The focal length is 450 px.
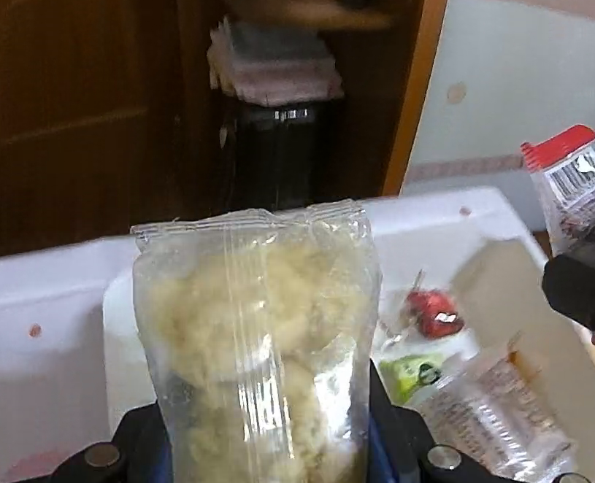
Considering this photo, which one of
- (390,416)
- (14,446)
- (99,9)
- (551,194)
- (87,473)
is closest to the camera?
(87,473)

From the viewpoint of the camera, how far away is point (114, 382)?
237 mm

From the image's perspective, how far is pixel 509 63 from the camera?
844 millimetres

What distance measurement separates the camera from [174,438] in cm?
9.2

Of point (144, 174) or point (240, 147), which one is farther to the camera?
point (144, 174)

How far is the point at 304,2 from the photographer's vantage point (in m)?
0.782

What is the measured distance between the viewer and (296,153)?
1165 mm

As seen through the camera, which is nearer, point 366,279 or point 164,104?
point 366,279

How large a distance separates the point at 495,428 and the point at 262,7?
78.4 cm

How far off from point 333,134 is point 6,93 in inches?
40.29

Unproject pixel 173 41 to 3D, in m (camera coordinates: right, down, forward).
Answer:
(-0.366, -0.610, 1.233)

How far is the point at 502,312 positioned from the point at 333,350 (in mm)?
303

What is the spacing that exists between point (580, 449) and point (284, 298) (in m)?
0.299

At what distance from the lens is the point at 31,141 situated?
4.269 ft

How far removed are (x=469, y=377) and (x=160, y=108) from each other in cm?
135.4

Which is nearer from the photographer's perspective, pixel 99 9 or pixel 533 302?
pixel 533 302

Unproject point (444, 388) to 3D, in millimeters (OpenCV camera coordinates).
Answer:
(103, 101, 289)

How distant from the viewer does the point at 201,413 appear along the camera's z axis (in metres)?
0.092

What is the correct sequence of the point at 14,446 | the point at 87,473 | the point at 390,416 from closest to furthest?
the point at 87,473
the point at 390,416
the point at 14,446

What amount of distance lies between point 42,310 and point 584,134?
16.36 inches

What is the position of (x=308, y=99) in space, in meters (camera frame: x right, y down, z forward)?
(0.030, -0.345, 1.056)

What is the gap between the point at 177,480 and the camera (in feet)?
0.289

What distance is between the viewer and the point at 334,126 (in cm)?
115.9
